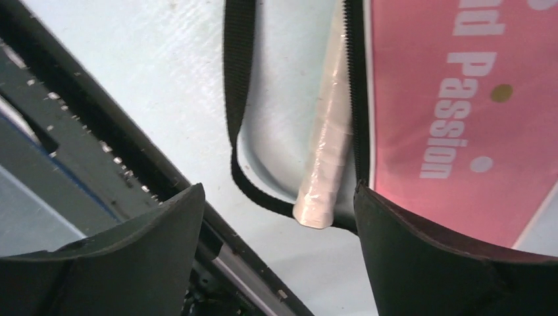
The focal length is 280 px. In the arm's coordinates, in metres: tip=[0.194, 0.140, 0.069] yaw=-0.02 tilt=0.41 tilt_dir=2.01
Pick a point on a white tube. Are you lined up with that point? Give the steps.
White tube: pixel (314, 204)
Spot straight below the gripper: (295, 138)
Offset right in the picture ≈ 0.018 m
Offset up in the picture ≈ -0.044 m
Picture right, in the arm's axes = (cos(yaw), sin(yaw)) = (cos(-0.02), sin(-0.02)) = (1.000, -0.020)
Picture up, in the arm's axes = (-sin(yaw), cos(yaw)) = (0.020, 1.000)
Move = offset right × picture right + offset up × picture up = 0.018 × (1.000, -0.020) + (-0.044) × (0.020, 1.000) = (0.017, -0.044) m
Target = tip + move = (0.194, 0.140) + (0.017, -0.044) = (0.211, 0.096) m
Length of the move = √(0.017² + (-0.044)²) = 0.047 m
Lined up (within 0.02 m)? 0.047 ≥ 0.02, so no
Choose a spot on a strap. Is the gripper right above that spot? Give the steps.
Strap: pixel (245, 27)
Spot straight below the gripper: (295, 138)
Offset right in the picture ≈ -0.032 m
Offset up in the picture ≈ 0.071 m
Picture right, in the arm's axes = (cos(yaw), sin(yaw)) = (cos(-0.02), sin(-0.02)) = (1.000, -0.020)
Picture up, in the arm's axes = (-sin(yaw), cos(yaw)) = (0.020, 1.000)
Move = offset right × picture right + offset up × picture up = -0.032 × (1.000, -0.020) + 0.071 × (0.020, 1.000) = (-0.031, 0.072) m
Target = tip + move = (0.194, 0.140) + (-0.031, 0.072) = (0.163, 0.212) m
Length of the move = √((-0.031)² + 0.072²) = 0.078 m
Lined up (within 0.02 m)? 0.078 ≥ 0.02, so no
